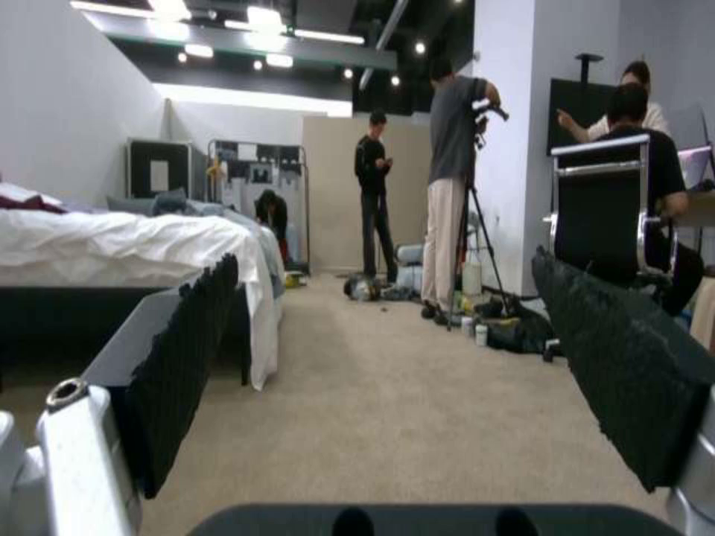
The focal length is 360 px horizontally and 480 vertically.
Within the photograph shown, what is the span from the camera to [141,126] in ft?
17.902

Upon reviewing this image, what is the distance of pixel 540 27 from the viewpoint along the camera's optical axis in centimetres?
383.6

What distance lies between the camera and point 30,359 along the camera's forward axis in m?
1.558

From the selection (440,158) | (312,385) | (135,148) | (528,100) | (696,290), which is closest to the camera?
(312,385)

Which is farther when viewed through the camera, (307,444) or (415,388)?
(415,388)

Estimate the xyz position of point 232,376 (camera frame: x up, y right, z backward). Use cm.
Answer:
(-40.0, -60.8, -173.5)

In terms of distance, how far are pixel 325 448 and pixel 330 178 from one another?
15.678 ft

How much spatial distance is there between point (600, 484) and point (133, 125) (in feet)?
19.903

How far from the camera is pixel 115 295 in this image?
1541mm

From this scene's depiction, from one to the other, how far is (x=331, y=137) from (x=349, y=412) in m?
4.731

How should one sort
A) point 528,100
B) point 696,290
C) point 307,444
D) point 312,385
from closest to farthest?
point 307,444 < point 312,385 < point 696,290 < point 528,100

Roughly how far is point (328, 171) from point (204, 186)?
1.857m

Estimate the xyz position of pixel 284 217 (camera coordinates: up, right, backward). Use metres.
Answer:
(0.531, -1.106, -5.393)

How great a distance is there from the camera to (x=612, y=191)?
188.0 centimetres

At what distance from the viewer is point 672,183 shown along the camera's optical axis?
1.929 metres

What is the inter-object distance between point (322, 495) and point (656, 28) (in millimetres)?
6069

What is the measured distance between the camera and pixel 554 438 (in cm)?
132.4

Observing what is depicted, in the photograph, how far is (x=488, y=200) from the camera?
4474 millimetres

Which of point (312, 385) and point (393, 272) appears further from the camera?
point (393, 272)

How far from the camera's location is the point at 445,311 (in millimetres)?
2863

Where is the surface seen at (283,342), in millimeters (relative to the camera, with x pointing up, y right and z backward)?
(-366, -477, -2278)

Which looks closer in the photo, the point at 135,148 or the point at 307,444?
the point at 307,444

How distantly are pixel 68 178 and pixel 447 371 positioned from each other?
4013mm
